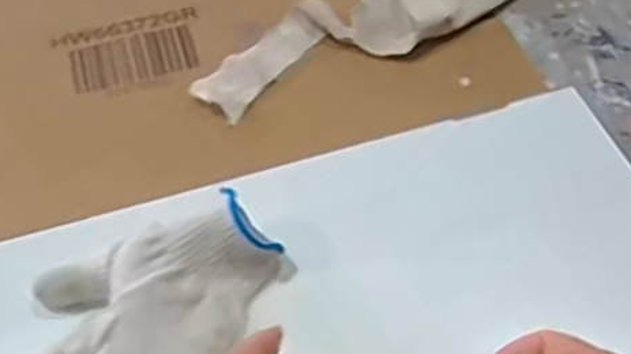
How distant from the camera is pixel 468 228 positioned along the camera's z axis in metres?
0.554

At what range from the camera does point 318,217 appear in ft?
1.795

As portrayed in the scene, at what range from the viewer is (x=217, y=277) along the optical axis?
49.1 centimetres

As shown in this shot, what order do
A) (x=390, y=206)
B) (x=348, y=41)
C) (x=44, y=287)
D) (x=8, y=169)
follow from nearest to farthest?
(x=44, y=287) → (x=390, y=206) → (x=348, y=41) → (x=8, y=169)

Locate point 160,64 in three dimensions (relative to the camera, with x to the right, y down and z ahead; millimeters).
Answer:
(-130, -95, 701)

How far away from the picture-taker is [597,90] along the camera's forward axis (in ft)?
2.162

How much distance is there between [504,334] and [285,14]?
0.335 m

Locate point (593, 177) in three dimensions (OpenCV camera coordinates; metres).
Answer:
(0.189, 0.001, 0.552)

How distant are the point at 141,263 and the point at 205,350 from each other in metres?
0.063

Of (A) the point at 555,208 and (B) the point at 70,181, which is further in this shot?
(B) the point at 70,181

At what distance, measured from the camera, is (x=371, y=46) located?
0.681 meters

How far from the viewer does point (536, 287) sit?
53.2 cm

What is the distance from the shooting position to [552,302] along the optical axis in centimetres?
52.5

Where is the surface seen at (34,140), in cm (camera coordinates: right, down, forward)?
(-35.7, -4.6, 107.2)

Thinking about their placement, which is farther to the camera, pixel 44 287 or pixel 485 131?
pixel 485 131

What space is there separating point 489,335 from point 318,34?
1.009ft

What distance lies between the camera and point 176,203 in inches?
19.97

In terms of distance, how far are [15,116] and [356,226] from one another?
26.34 inches

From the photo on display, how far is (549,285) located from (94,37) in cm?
43.8

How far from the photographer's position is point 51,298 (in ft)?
1.643

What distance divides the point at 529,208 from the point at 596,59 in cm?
19.9

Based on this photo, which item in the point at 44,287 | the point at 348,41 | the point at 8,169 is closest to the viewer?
the point at 44,287

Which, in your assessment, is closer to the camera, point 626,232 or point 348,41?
point 626,232
